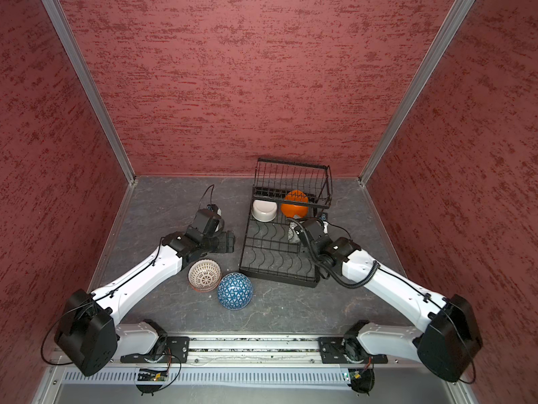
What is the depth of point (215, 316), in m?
0.818
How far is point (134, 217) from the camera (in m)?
1.078
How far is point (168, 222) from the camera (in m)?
1.068
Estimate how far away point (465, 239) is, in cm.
71.5
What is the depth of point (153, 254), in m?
0.534
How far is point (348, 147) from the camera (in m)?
1.136
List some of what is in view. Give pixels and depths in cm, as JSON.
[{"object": "red patterned bowl underneath", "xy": [198, 289], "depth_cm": 81.8}, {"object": "white perforated cable duct", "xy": [339, 375], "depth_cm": 71.7}, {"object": "blue patterned ceramic bowl", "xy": [235, 290], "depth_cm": 84.3}]
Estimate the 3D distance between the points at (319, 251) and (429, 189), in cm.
55.0
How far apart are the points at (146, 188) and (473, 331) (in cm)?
119.4
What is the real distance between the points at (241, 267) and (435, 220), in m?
0.689
